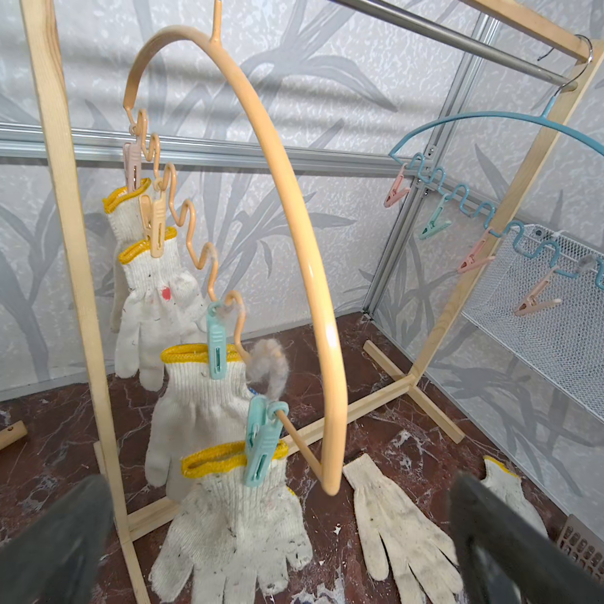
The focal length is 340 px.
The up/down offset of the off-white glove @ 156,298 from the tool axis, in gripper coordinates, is 4 centimetres down.
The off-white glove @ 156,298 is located 21 centimetres from the end effector's fingertips.
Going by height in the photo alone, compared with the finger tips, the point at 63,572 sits lower.
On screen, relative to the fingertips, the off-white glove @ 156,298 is higher.
